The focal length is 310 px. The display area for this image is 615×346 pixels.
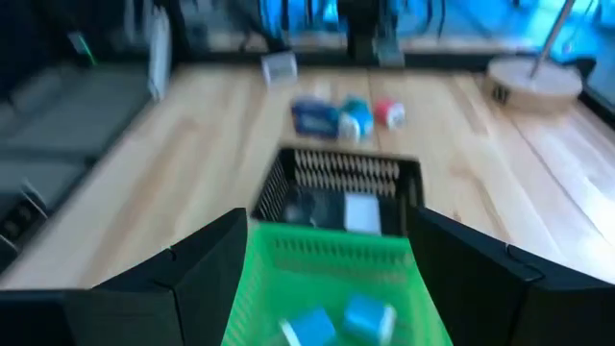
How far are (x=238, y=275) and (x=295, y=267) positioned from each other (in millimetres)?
204

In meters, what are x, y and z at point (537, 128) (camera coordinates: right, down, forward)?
(0.352, -0.066, 0.468)

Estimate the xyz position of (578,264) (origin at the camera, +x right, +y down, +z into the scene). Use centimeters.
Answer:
(26.4, 9.0, 29.7)

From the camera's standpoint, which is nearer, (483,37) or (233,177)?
(233,177)

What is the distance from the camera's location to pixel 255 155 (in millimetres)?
431

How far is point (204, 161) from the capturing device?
0.422 m

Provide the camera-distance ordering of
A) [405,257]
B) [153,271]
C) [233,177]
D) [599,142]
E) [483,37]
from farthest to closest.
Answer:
[483,37]
[599,142]
[233,177]
[405,257]
[153,271]

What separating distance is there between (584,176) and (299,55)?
492mm

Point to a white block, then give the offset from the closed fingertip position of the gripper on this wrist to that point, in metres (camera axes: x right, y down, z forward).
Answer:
(362, 211), offset (0.049, 0.024, 0.219)

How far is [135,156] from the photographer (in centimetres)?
43.4

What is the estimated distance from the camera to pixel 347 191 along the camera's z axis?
1.213ft

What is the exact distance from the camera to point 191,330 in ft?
0.213

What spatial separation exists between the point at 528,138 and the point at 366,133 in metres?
0.236

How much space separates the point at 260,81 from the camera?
1.972 feet

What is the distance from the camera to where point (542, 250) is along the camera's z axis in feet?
1.017

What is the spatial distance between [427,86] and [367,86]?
10.9 cm

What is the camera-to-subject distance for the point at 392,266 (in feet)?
0.886

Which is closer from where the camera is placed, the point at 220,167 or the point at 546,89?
the point at 220,167
